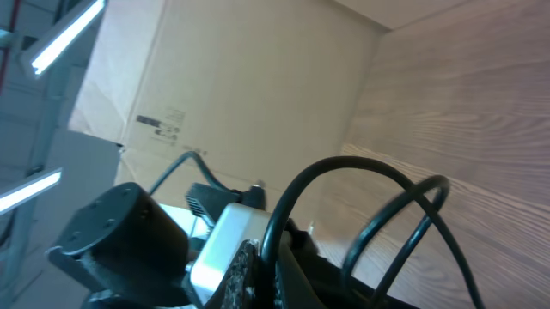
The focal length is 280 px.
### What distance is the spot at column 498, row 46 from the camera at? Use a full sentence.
The range from the camera to the spot at column 498, row 46 is 50.6 centimeters.

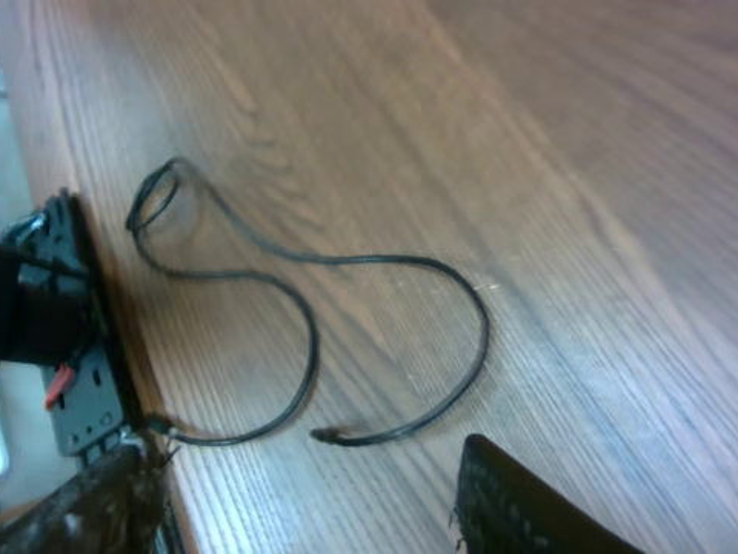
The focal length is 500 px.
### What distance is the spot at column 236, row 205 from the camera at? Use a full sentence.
The range from the camera to the spot at column 236, row 205 is 41.8 centimeters.

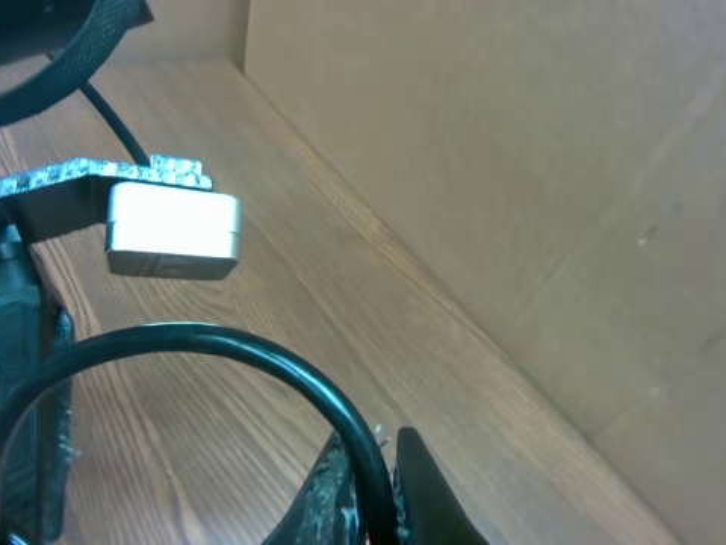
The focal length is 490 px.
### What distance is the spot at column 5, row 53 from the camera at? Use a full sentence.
The range from the camera to the spot at column 5, row 53 is 16.3 centimeters.

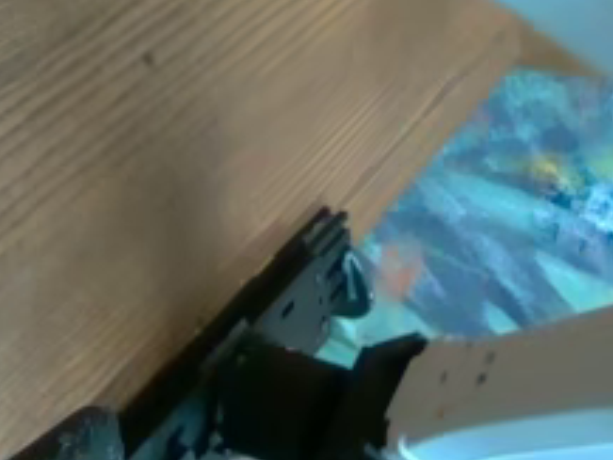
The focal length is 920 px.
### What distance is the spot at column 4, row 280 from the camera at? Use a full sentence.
The range from the camera to the spot at column 4, row 280 is 41.5 centimeters.

